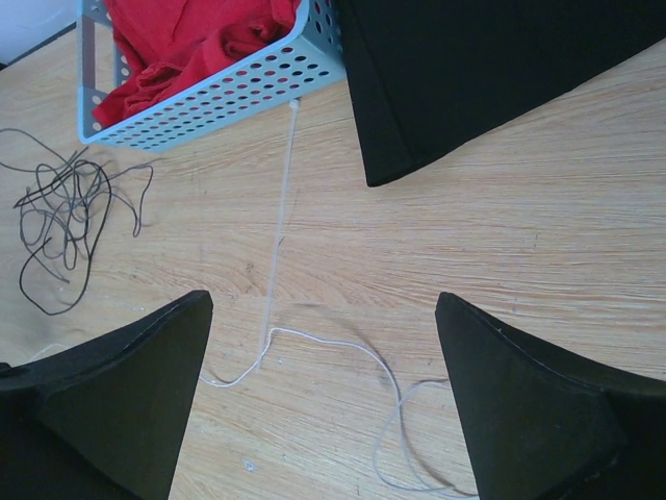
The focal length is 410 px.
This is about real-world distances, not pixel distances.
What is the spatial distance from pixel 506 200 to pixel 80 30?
0.451 meters

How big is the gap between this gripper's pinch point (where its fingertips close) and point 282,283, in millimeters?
218

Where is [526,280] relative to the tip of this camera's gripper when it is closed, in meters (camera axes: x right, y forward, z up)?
(0.136, 0.105, -0.003)

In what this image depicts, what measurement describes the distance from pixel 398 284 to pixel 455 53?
0.535ft

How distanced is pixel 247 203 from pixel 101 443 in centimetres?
32.4

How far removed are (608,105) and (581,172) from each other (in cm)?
4.1

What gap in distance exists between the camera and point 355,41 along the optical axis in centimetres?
29.2

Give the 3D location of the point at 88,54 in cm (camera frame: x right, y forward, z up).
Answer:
(-24.4, 42.7, 20.2)

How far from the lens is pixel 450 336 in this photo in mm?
133

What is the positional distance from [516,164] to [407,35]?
113 mm

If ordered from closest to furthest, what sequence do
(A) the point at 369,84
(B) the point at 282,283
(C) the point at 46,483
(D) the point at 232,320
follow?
(C) the point at 46,483
(A) the point at 369,84
(B) the point at 282,283
(D) the point at 232,320

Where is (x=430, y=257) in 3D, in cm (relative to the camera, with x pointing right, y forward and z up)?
(7.7, 28.9, -0.7)

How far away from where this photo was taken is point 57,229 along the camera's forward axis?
23.77 inches

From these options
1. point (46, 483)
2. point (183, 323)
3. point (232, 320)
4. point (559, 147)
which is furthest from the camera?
point (232, 320)

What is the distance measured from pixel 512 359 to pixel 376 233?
0.763ft

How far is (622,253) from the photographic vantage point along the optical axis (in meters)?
0.226

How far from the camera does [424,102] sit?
27.1 centimetres

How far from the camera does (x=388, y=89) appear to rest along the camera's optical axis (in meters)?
0.277

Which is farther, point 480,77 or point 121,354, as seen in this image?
point 480,77

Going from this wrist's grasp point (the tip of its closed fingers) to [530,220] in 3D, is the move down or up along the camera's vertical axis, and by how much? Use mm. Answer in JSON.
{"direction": "up", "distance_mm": 35}

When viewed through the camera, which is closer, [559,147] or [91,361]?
[91,361]

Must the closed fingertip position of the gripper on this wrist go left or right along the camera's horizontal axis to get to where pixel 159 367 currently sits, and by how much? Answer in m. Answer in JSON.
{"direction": "left", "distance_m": 0.037}

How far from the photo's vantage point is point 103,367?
8.2cm

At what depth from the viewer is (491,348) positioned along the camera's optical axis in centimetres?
9.7

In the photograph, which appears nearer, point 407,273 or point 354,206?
point 407,273

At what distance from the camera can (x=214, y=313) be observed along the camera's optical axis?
1.344 feet

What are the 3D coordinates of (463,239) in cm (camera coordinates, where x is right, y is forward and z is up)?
(9.7, 27.7, 0.6)
